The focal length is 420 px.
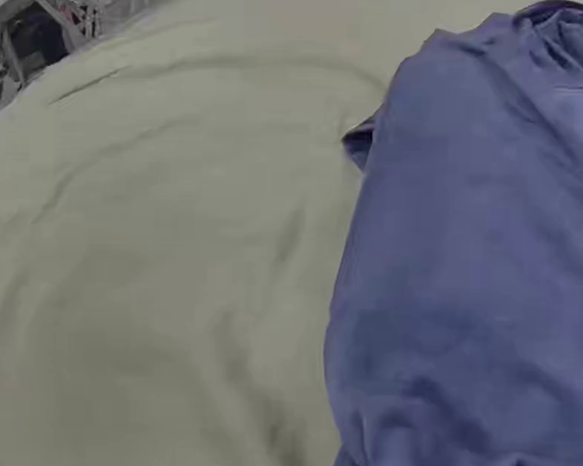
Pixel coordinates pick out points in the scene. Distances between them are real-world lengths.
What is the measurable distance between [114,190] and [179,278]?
13.6cm

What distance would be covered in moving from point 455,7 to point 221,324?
514 mm

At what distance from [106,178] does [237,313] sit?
208 mm

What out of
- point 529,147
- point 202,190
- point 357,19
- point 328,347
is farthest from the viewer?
point 357,19

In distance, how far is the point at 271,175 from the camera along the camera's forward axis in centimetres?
26.7

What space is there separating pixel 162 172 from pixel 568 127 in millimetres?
280

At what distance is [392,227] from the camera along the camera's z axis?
20.1 centimetres

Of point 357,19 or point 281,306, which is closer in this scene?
point 281,306

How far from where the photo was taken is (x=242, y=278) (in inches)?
8.19

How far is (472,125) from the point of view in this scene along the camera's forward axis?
0.25 meters

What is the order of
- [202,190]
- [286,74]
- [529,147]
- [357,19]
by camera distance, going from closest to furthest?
[529,147]
[202,190]
[286,74]
[357,19]

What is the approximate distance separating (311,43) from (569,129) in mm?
300

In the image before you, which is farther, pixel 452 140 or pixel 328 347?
pixel 452 140

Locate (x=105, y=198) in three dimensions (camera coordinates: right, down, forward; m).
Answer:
(-0.142, -0.031, 0.312)

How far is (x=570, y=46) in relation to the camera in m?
0.31

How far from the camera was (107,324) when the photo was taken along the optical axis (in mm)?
215

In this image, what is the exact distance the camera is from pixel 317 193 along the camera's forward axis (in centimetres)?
24.1

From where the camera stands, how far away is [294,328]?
0.18m

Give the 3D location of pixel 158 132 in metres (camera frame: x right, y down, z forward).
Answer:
(-0.119, -0.089, 0.367)

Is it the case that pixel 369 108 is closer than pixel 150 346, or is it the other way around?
pixel 150 346

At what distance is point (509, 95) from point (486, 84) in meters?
0.02

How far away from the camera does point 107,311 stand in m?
0.22

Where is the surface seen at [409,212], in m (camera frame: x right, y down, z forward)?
(0.058, -0.011, 0.205)
